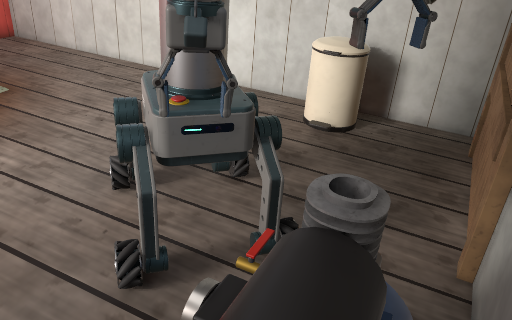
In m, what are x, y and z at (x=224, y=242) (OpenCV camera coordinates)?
(-0.086, 0.225, 1.149)

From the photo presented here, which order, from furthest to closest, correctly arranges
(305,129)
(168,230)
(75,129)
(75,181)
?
1. (305,129)
2. (75,129)
3. (75,181)
4. (168,230)

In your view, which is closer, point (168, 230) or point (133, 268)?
point (133, 268)

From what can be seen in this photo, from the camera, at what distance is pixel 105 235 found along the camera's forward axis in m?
1.141

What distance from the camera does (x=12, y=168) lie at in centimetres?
141.9

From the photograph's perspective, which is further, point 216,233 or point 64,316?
point 216,233

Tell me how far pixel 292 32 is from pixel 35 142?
129.1cm

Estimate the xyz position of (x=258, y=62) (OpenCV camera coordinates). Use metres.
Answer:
(0.014, -0.528, 2.286)

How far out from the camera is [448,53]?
73.09 inches

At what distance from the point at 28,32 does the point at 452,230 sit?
9.920ft

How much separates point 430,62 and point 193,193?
1255mm

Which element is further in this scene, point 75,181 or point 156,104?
point 75,181

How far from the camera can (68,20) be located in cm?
278.7

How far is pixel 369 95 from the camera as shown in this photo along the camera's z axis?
6.840 ft

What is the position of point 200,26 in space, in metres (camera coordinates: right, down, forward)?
(-0.057, -0.136, 0.429)

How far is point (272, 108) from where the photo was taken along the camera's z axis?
2.105 metres

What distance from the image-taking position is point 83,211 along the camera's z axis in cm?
123.1

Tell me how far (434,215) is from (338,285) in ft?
3.544

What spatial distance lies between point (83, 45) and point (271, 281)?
2835 millimetres

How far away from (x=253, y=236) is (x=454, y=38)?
53.53 inches

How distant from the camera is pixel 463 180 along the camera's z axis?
156.4 cm

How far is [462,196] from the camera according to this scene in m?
1.459

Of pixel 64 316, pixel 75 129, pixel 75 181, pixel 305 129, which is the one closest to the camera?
pixel 64 316
